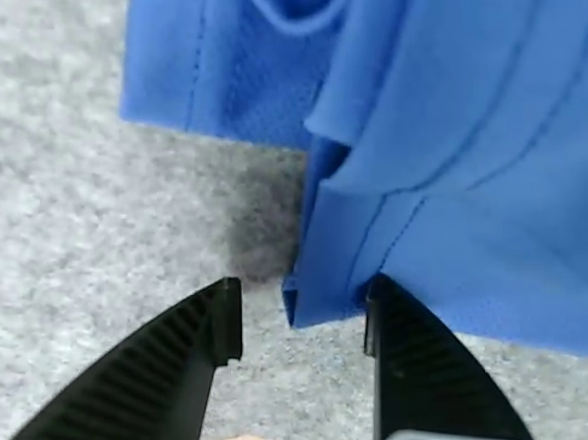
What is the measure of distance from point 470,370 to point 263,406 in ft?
0.25

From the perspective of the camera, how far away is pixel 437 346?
0.320ft

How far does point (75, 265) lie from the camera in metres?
0.11

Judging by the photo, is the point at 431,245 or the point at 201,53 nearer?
the point at 201,53

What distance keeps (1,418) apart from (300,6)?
0.13 m

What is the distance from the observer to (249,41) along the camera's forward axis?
81mm

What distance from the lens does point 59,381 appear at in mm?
137

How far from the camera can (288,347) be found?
137 mm

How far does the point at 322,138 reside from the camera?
3.63 inches

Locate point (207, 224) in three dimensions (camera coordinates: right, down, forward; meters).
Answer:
(-0.017, 0.001, 0.106)

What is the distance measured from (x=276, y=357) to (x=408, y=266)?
4.3 cm

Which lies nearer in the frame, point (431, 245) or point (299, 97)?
point (299, 97)

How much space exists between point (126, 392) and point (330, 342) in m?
0.06

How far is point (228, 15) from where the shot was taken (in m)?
0.08

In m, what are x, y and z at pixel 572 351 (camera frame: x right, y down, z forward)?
(0.066, 0.031, 0.138)

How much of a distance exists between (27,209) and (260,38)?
5.5 centimetres

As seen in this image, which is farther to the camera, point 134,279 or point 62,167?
point 134,279

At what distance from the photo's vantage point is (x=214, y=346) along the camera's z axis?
0.364 feet

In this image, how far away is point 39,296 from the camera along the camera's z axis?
11.6 cm

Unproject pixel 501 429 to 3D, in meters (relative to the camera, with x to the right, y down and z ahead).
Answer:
(0.029, 0.029, 0.081)

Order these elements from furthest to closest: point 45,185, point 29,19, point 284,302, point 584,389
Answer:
1. point 584,389
2. point 284,302
3. point 45,185
4. point 29,19

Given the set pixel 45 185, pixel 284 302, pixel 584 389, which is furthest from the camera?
pixel 584 389

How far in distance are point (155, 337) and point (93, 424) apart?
0.069 feet
